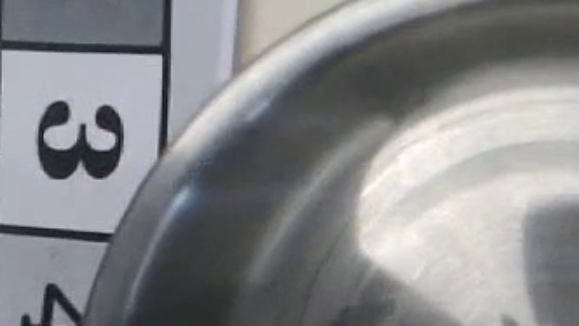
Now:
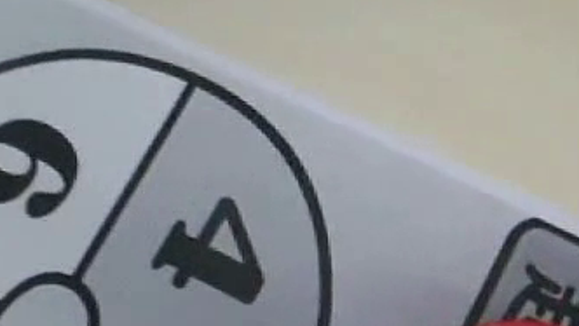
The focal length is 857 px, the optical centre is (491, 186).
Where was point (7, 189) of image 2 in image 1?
out of view
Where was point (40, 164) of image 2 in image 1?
out of view
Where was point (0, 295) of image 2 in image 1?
out of view
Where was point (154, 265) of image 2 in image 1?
out of view
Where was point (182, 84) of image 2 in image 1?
out of view
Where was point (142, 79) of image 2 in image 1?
out of view
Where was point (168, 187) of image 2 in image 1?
out of view
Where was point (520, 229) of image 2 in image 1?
out of view
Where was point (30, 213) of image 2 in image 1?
out of view
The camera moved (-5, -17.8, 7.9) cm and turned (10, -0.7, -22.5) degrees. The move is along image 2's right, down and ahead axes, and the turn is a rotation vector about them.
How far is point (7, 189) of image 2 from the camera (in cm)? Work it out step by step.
In image 1: out of view, so can't triangulate
Depth by eye: about 18.2 cm
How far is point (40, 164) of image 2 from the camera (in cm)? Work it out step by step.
In image 1: out of view, so can't triangulate
Depth by eye: about 18.3 cm
